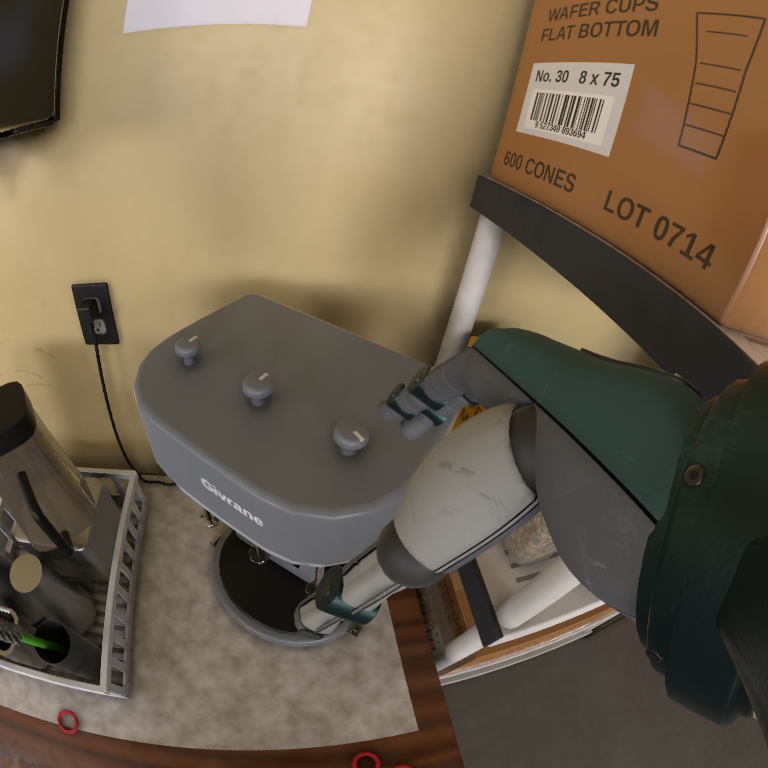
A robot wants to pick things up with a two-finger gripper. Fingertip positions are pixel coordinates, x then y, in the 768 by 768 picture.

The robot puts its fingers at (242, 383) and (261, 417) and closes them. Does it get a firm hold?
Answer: Yes

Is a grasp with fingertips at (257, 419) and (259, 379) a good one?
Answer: Yes

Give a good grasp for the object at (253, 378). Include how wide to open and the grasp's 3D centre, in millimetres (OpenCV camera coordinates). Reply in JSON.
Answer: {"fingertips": [[231, 399], [286, 396]], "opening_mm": 47, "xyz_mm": [-105, 12, 314]}

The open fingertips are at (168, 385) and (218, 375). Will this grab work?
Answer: No

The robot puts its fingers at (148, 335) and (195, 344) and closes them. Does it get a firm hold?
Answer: No

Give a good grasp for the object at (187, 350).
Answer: [[166, 363], [213, 354]]

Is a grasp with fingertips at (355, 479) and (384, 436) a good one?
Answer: No

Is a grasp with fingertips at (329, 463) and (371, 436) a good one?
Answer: Yes

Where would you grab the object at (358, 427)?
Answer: [[318, 441], [379, 452]]

